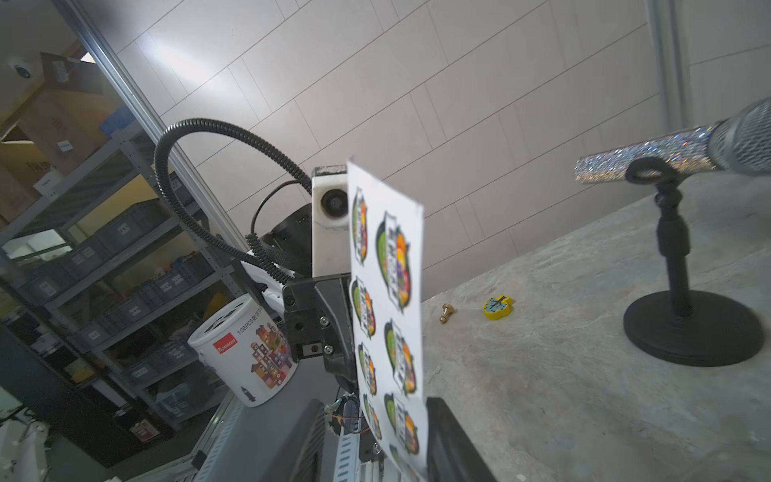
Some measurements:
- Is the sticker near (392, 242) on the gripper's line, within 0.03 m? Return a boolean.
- false
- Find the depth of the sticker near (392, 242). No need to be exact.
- 0.07 m
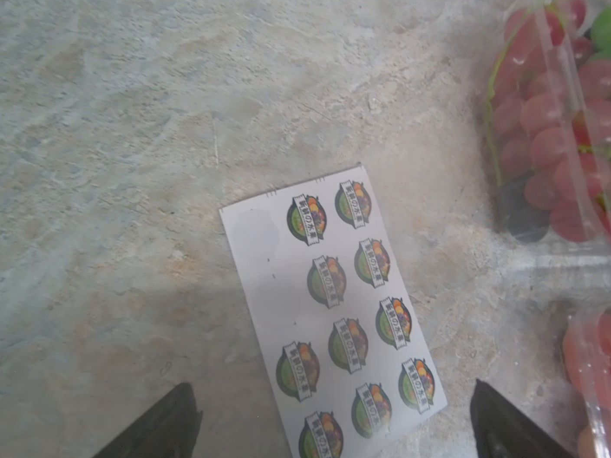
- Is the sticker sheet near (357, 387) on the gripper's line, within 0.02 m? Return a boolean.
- false
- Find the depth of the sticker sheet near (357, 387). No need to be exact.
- 0.13 m
